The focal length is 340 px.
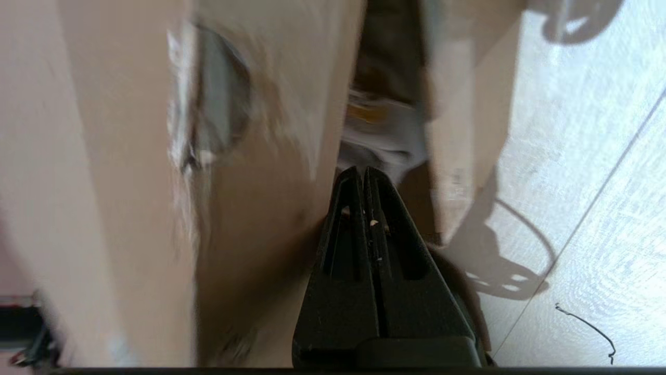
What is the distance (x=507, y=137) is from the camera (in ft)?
0.920

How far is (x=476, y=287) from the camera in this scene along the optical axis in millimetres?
497

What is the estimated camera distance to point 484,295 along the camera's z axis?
0.499 metres

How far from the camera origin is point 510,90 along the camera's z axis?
0.813ft

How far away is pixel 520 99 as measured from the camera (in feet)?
0.819

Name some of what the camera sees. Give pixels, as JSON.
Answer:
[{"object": "greyish-white shoe", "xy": [382, 138]}]

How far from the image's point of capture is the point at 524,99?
0.814 ft
